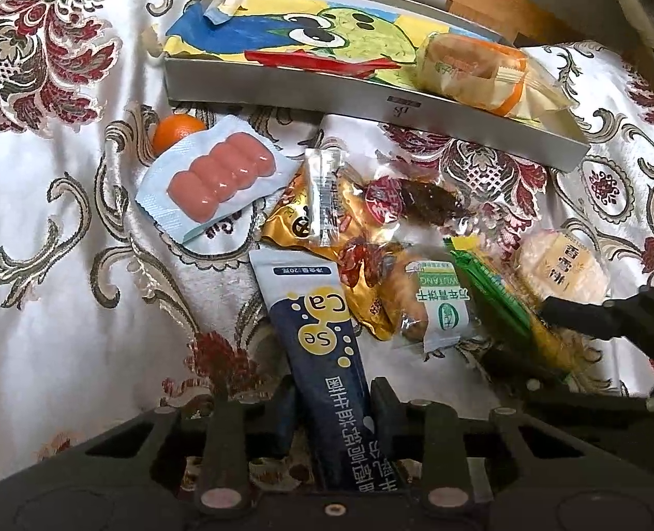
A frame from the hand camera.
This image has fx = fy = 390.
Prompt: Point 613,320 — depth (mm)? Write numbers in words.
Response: one hundred sixty-four millimetres

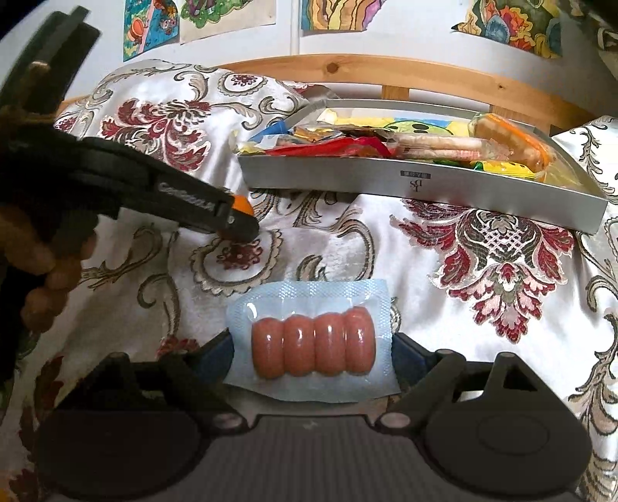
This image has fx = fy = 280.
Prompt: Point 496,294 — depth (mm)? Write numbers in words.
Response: one hundred sixty-four millimetres

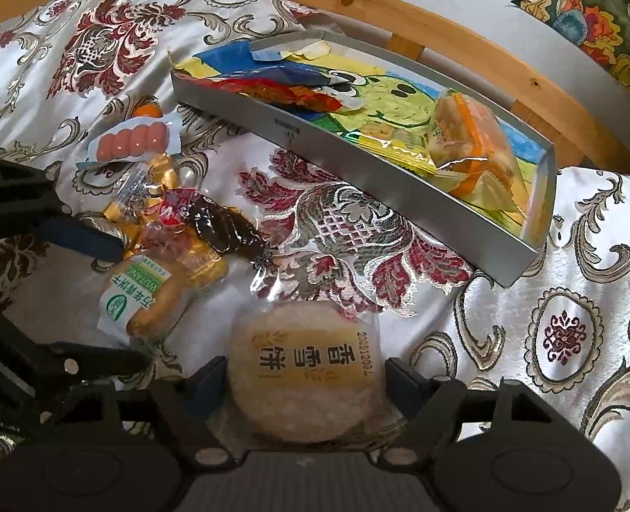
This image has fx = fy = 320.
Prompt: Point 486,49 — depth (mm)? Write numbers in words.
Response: three hundred seven millimetres

